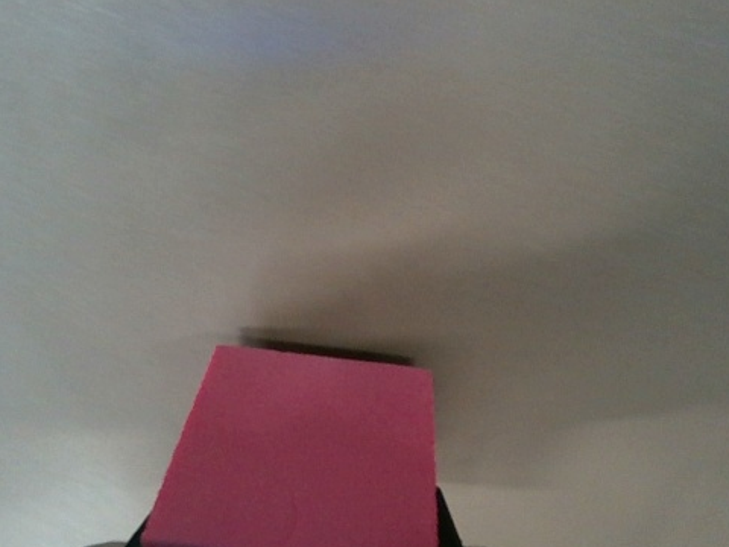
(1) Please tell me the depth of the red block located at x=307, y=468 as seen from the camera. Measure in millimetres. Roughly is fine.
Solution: 127 millimeters.
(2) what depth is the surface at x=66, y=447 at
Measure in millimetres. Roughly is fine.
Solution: 207 millimeters.
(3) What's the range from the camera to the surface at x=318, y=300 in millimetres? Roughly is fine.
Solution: 159 millimeters.
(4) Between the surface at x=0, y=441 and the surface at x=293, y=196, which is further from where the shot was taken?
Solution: The surface at x=0, y=441.
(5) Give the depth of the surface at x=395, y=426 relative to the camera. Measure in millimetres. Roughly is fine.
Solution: 139 millimeters.
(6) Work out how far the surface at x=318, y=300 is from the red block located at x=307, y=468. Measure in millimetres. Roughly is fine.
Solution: 48 millimeters.
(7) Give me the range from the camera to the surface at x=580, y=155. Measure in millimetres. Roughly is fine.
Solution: 130 millimeters.
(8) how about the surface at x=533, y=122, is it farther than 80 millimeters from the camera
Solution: Yes.
